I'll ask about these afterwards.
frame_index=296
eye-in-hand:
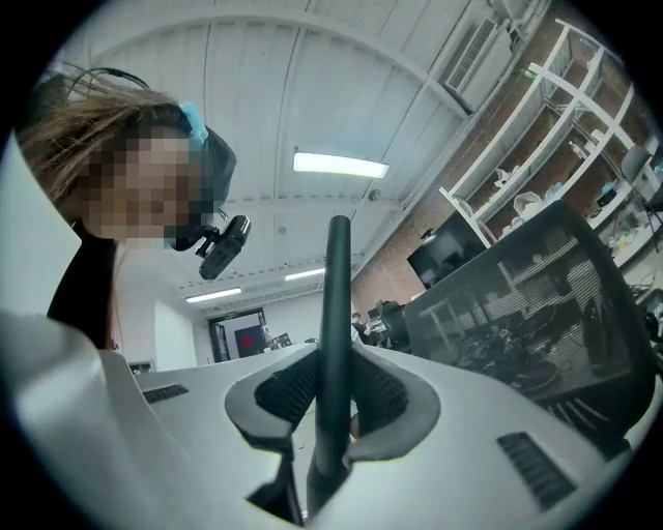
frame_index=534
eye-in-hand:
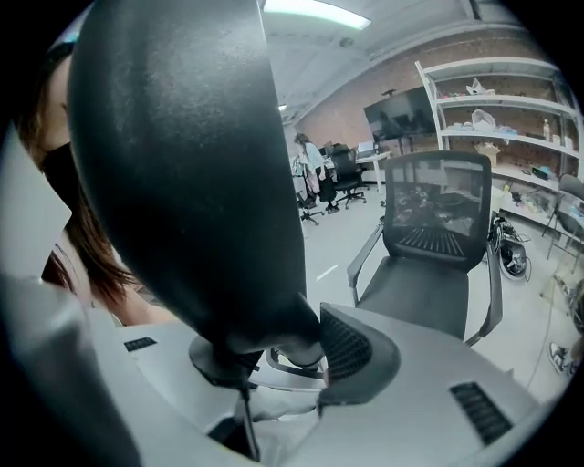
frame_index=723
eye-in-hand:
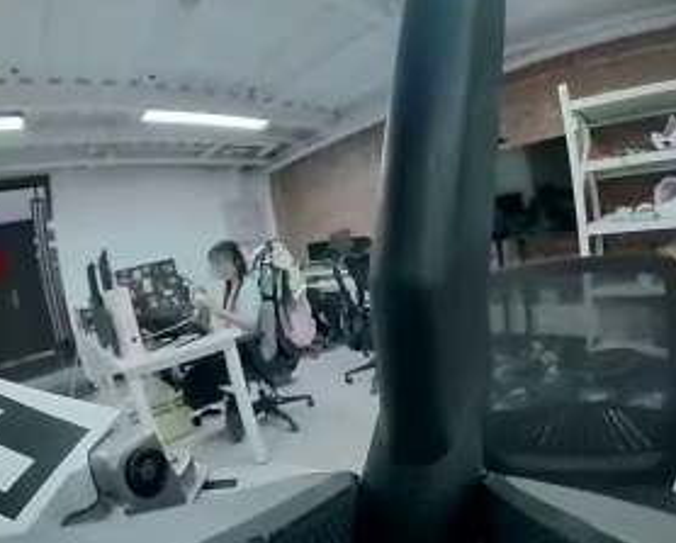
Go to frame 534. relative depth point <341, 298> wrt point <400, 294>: 67cm
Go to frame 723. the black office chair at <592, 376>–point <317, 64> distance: 380cm
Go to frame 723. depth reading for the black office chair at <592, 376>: 67cm
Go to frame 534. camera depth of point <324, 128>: 359cm
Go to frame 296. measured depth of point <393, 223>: 348cm
